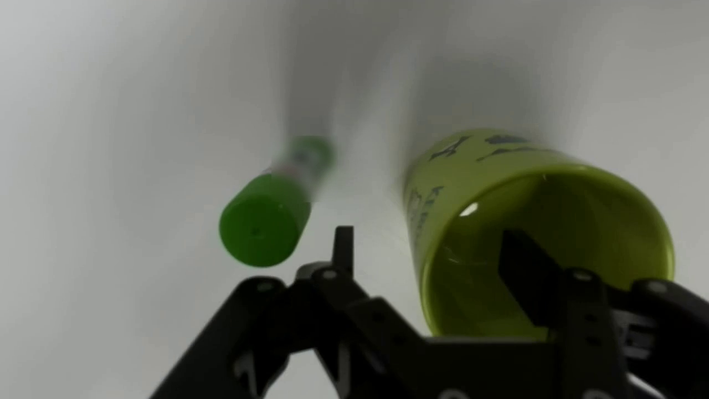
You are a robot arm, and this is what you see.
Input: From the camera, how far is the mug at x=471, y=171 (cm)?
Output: 15.5 cm.
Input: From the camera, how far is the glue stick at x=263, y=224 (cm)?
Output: 12.8 cm.
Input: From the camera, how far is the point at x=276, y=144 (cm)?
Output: 22.1 cm.
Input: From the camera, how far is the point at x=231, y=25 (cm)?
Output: 20.2 cm.
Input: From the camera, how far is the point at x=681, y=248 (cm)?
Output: 22.9 cm.
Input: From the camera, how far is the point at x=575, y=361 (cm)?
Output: 7.9 cm.
